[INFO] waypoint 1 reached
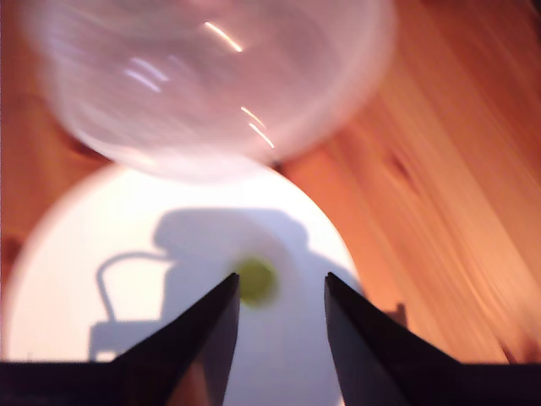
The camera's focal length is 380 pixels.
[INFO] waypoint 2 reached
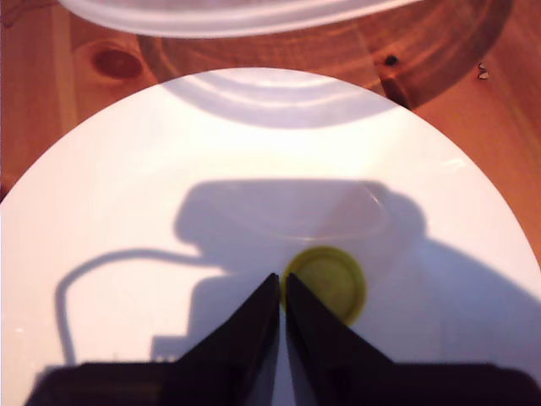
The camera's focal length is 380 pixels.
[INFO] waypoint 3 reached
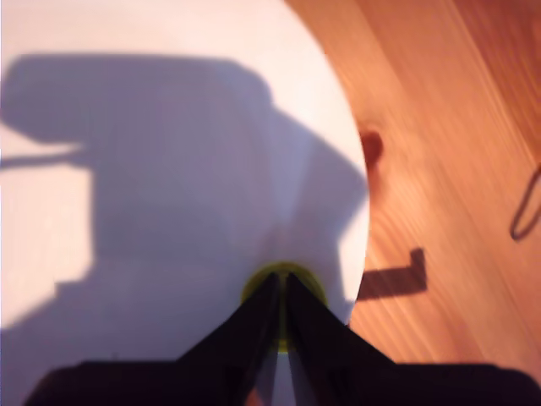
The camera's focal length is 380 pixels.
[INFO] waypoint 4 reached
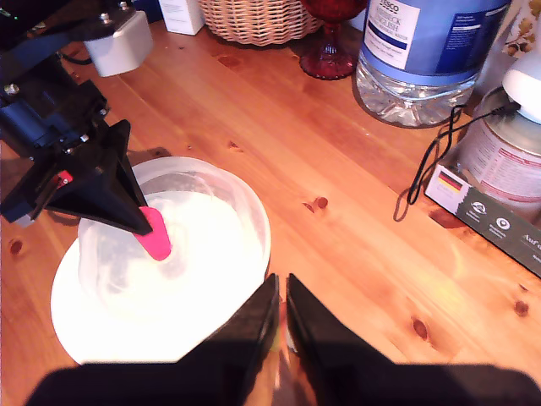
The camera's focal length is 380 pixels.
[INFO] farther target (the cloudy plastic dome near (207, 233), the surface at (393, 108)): The surface at (393, 108).
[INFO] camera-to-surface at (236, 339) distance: 0.087 m.
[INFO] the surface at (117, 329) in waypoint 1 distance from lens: 0.229 m.
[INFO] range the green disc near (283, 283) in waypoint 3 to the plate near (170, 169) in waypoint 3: 0.060 m.
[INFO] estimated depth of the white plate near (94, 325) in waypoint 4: 0.347 m.
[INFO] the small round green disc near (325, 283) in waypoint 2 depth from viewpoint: 0.143 m.
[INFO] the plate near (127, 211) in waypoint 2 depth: 0.156 m.
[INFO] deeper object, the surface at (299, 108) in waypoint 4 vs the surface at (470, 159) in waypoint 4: The surface at (299, 108) in waypoint 4.
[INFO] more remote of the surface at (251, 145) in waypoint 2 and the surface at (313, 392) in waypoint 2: The surface at (251, 145) in waypoint 2.
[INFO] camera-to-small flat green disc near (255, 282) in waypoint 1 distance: 0.244 m.
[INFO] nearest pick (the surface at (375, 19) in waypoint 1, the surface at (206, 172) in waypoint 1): The surface at (206, 172) in waypoint 1.
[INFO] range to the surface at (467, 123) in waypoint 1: 0.308 m.
